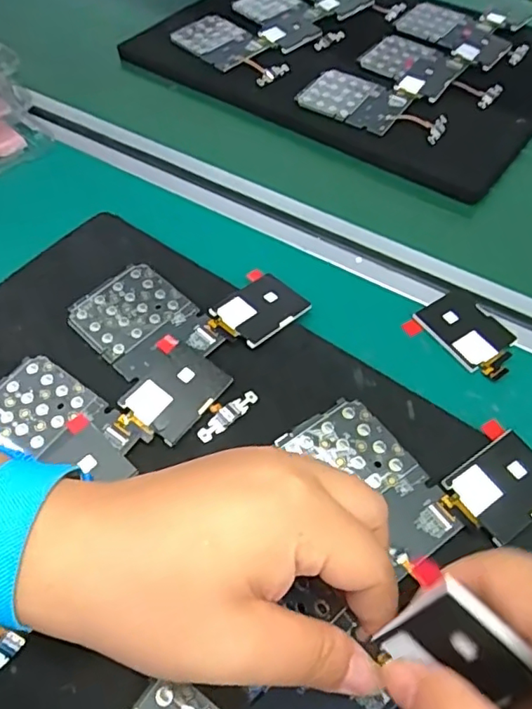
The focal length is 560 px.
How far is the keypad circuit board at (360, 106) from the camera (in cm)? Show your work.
Endpoints: (308, 84), (398, 117)
Actual size: about 7.6 cm
Apparent size = sqrt((398 - 308)^2 + (117 - 84)^2) = 96 px
Distance = focal length * actual size / apparent size = 560 * 7.6 / 96 = 44.3 cm
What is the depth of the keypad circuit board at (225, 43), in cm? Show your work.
Endpoints: (170, 34), (269, 46)
Actual size: about 8.9 cm
Apparent size = sqrt((269 - 170)^2 + (46 - 34)^2) = 100 px
Distance = focal length * actual size / apparent size = 560 * 8.9 / 100 = 49.8 cm
